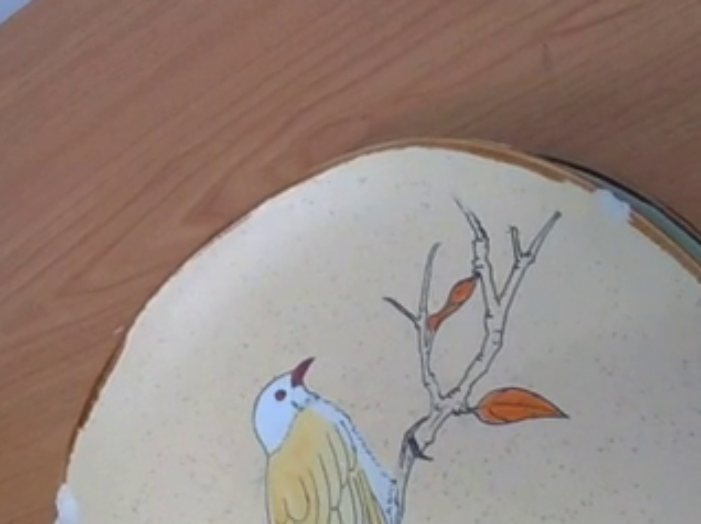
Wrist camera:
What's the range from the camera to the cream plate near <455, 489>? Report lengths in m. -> about 0.211 meters
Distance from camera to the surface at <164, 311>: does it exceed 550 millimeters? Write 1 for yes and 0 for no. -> 0
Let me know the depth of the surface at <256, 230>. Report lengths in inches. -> about 10.2 inches
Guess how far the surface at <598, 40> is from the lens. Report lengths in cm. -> about 28.5 centimeters
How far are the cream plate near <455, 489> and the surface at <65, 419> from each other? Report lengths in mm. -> about 188 millimeters
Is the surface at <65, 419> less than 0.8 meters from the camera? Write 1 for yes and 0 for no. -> 1
